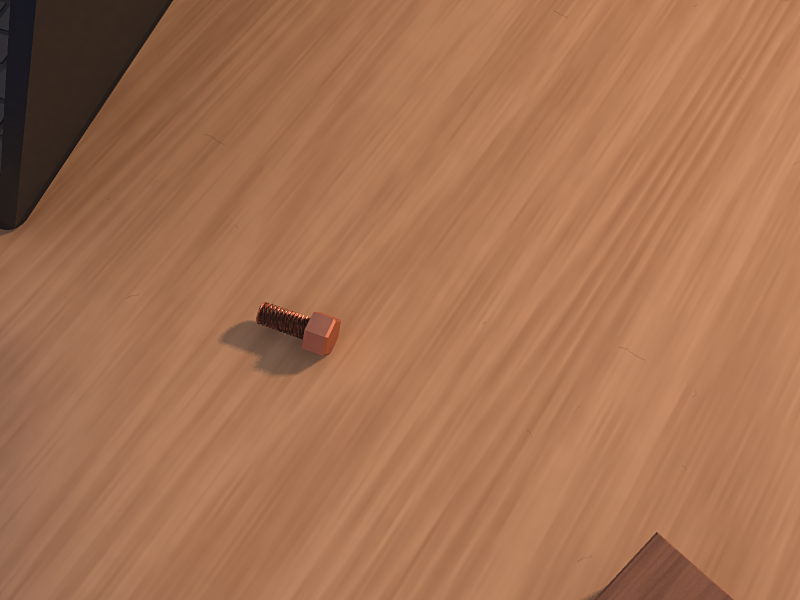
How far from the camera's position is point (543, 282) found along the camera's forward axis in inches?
17.29

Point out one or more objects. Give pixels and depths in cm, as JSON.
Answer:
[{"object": "bolt", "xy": [302, 327], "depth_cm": 41.7}]

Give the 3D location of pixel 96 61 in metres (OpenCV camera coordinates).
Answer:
(-0.126, -0.099, 0.430)

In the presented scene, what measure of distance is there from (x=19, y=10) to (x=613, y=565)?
0.903 ft

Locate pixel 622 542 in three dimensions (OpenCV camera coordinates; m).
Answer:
(0.082, 0.090, 0.382)

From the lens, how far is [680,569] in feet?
1.07

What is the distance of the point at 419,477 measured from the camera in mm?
396

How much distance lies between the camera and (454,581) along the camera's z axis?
0.38 m

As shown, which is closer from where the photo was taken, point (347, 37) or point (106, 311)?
point (106, 311)

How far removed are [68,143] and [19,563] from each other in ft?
0.61

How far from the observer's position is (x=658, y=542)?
1.083 feet

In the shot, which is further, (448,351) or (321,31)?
(321,31)

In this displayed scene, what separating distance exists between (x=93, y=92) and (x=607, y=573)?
11.69 inches

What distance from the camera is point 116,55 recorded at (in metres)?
0.46

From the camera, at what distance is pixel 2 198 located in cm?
42.7

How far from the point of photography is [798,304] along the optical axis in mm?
432

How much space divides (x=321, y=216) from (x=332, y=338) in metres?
0.07

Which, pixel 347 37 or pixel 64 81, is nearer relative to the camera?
pixel 64 81
